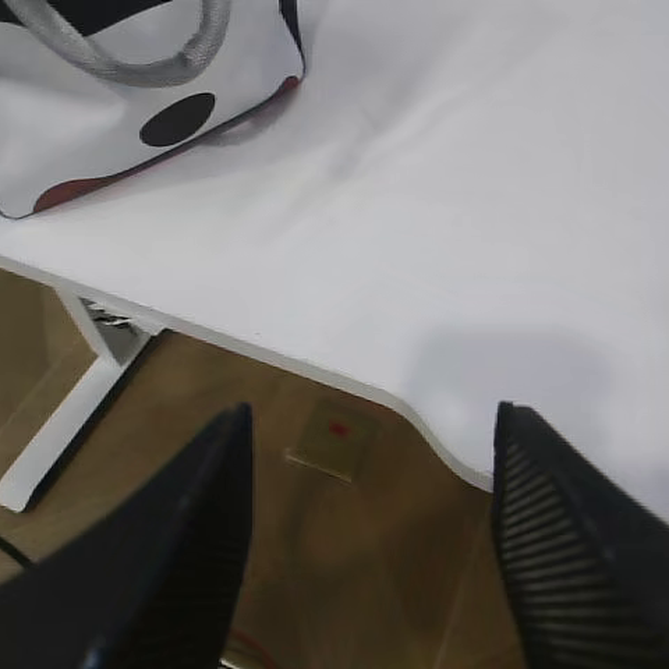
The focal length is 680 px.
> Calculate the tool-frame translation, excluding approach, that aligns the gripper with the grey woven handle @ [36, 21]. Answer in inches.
Left by 6.0 in, up by 2.4 in
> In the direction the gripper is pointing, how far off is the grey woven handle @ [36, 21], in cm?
Approx. 25.9 cm
